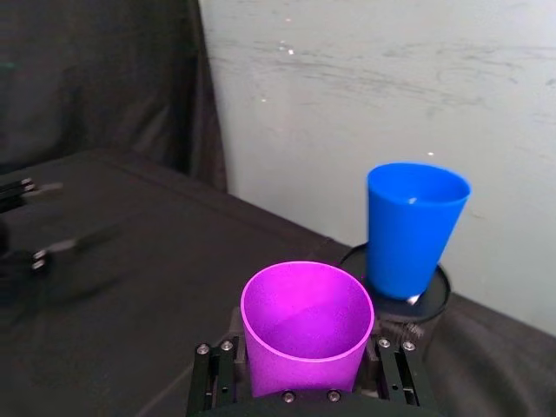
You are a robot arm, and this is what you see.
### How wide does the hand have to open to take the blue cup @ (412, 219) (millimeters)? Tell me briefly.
The physical width of the blue cup @ (412, 219) comes out to 49 mm.

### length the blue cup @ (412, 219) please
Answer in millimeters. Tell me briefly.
The real-world length of the blue cup @ (412, 219) comes to approximately 93 mm.

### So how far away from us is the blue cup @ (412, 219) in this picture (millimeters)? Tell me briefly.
The blue cup @ (412, 219) sits 199 mm from the camera.

